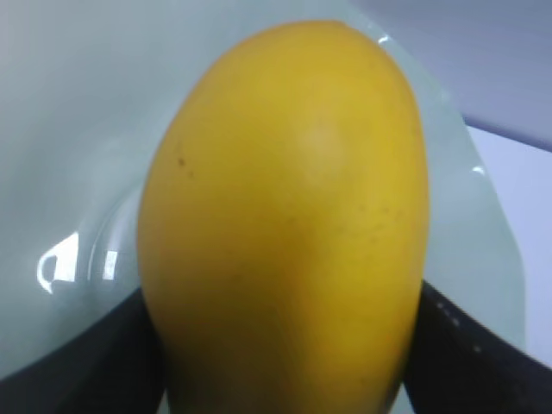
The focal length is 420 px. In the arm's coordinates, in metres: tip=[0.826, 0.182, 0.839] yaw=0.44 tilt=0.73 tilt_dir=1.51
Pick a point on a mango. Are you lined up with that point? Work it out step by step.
Mango: pixel (285, 224)
Spot straight below the gripper: (283, 302)
Error right in the picture ≈ -0.021 m
Error up in the picture ≈ 0.013 m
Picture right, in the arm's axes = (cos(yaw), sin(yaw)) = (cos(0.44), sin(0.44)) = (0.905, 0.426)
Picture up, in the arm's axes = (-sin(yaw), cos(yaw)) = (-0.426, 0.905)
Move = error right × picture right + error up × picture up = -0.021 × (0.905, 0.426) + 0.013 × (-0.426, 0.905) = (-0.025, 0.003) m
Goal = tip + move = (0.826, 0.182) + (-0.025, 0.003) = (0.801, 0.185) m
Distance to move = √((-0.025)² + 0.003²) = 0.025 m
Lined up (within 0.02 m)? 0.025 ≥ 0.02, so no
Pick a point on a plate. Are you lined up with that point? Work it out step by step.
Plate: pixel (69, 128)
Spot straight below the gripper: (283, 302)
Error right in the picture ≈ -0.064 m
Error up in the picture ≈ 0.062 m
Picture right, in the arm's axes = (cos(yaw), sin(yaw)) = (cos(0.44), sin(0.44)) = (0.905, 0.426)
Picture up, in the arm's axes = (-sin(yaw), cos(yaw)) = (-0.426, 0.905)
Move = error right × picture right + error up × picture up = -0.064 × (0.905, 0.426) + 0.062 × (-0.426, 0.905) = (-0.084, 0.029) m
Goal = tip + move = (0.826, 0.182) + (-0.084, 0.029) = (0.742, 0.211) m
Distance to move = √((-0.084)² + 0.029²) = 0.089 m
Lined up (within 0.02 m)? 0.089 ≥ 0.02, so no
